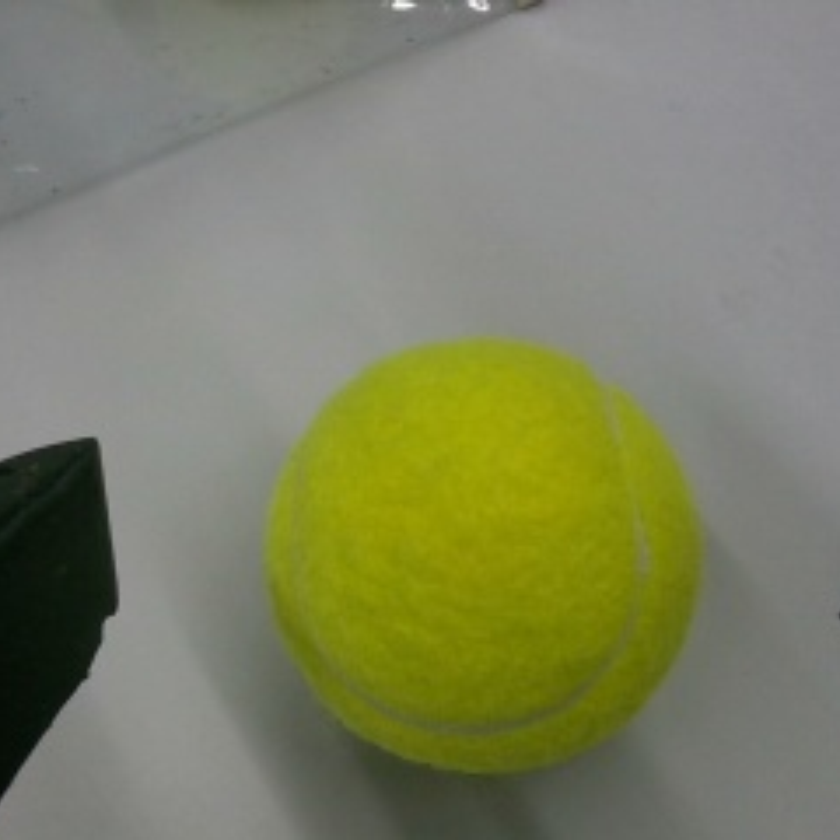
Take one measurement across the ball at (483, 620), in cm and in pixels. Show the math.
Real size: about 5.9 cm
Endpoints: (483, 341), (483, 771)
Apparent size = 771 - 341 = 430 px
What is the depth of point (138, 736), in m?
0.139
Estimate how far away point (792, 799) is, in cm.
13.5
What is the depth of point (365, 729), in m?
0.104
